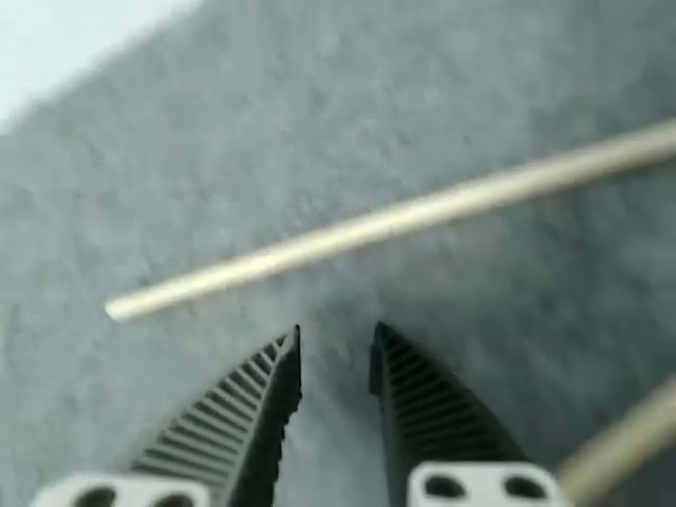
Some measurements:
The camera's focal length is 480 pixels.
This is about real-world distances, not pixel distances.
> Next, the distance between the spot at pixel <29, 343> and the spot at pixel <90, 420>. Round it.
2 inches.
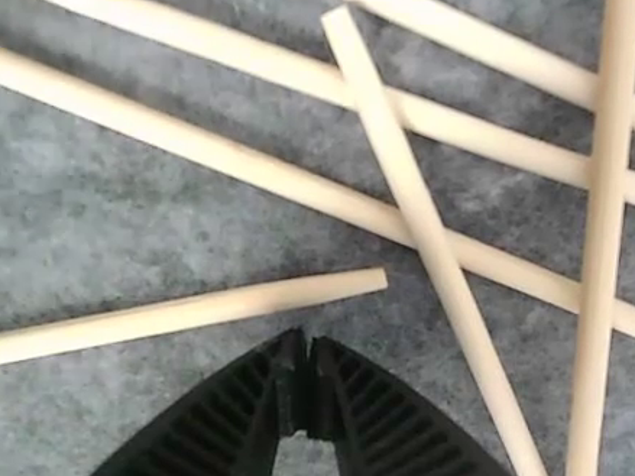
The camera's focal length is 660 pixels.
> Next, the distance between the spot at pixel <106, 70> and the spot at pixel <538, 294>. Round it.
3 inches.
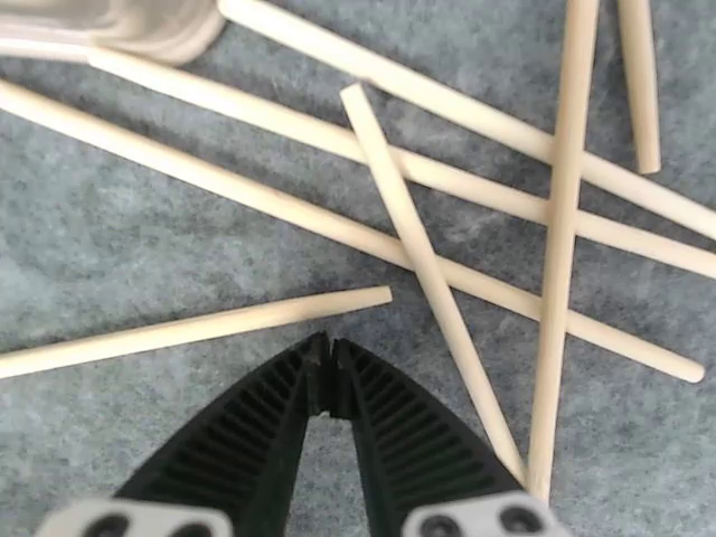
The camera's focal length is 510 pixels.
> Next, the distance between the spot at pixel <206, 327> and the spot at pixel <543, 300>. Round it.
3 inches.
